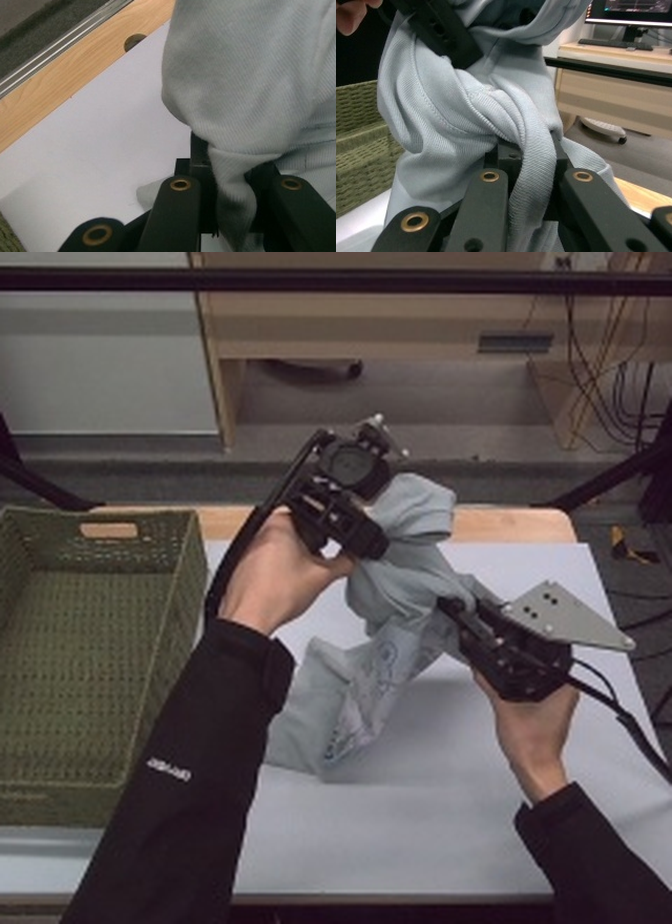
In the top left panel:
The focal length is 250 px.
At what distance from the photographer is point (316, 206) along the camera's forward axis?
0.059 meters

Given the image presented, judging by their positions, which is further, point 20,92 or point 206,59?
point 20,92

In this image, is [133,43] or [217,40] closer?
[217,40]

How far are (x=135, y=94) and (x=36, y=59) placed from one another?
40.62 inches

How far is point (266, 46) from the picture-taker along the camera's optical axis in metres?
0.072

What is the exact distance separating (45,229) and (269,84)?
0.377 metres

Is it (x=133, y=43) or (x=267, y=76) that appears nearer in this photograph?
(x=267, y=76)

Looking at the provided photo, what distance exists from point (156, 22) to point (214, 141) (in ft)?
1.466

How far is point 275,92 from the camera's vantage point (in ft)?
0.240

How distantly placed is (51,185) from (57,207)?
3.3 centimetres

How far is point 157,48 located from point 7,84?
1.051 m

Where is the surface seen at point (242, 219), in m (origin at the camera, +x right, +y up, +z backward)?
(0.024, -0.029, -0.076)

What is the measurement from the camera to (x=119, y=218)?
0.348m

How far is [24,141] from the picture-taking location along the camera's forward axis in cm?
40.5

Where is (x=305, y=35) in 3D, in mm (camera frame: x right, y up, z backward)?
(39, 26, -68)

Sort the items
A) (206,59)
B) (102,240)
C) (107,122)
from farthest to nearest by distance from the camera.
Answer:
(107,122) > (206,59) > (102,240)

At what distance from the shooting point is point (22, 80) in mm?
1213

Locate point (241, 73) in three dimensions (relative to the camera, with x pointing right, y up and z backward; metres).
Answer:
(0.023, 0.016, -0.076)

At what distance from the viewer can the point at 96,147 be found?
38.8cm

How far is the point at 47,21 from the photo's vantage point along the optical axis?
1312mm

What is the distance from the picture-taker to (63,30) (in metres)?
1.284

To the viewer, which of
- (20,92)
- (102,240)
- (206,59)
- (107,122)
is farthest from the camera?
(20,92)

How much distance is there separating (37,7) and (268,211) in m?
1.571
